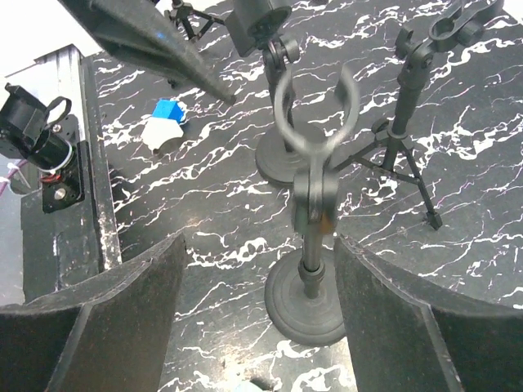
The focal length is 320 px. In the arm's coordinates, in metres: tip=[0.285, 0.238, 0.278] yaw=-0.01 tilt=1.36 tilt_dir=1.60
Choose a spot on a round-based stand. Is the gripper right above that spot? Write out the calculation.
Round-based stand: at (309, 322)
Spot straight below the gripper: (299, 318)
Gap right in the picture ≈ 0.011 m
Gap up in the picture ≈ -0.005 m
Picture right, in the arm's axes = (cos(yaw), sin(yaw)) = (cos(-0.01), sin(-0.01)) = (1.000, -0.010)
Picture up, in the arm's axes = (-sin(yaw), cos(yaw)) = (0.010, 1.000)
Move = gap right × picture right + gap up × picture up = 0.011 × (1.000, -0.010) + (-0.005) × (0.010, 1.000) = (0.011, -0.005) m
New position = tip + move = (0.285, 0.238) + (0.011, -0.005) = (0.296, 0.233) m
Length of the move = √(0.011² + (-0.005)²) = 0.012 m
Lined up (within 0.02 m)? 0.012 < 0.02, so yes
